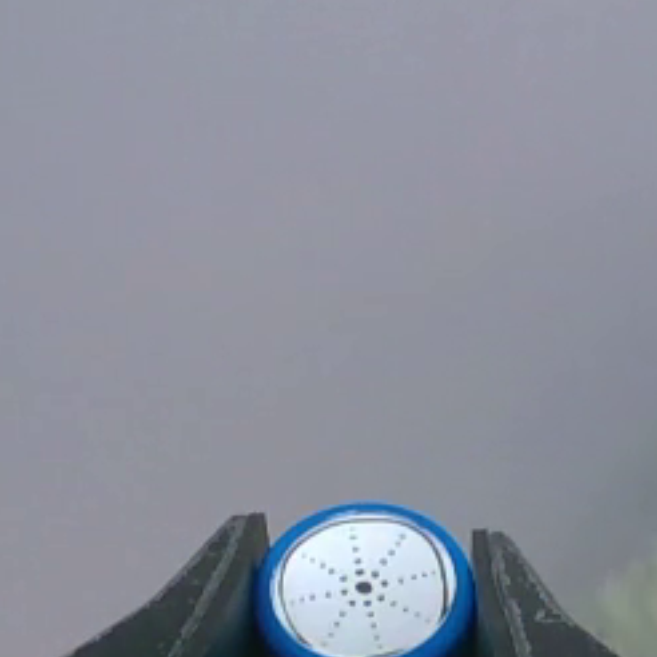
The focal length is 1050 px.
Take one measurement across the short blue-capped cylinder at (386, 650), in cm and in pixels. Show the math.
Real size ≈ 1.8 cm
Endpoints: (268, 650), (468, 650)
Size in the image = 468 - 268 = 200 px
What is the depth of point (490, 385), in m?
0.45
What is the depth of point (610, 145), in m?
0.41
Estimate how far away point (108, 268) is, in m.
0.30
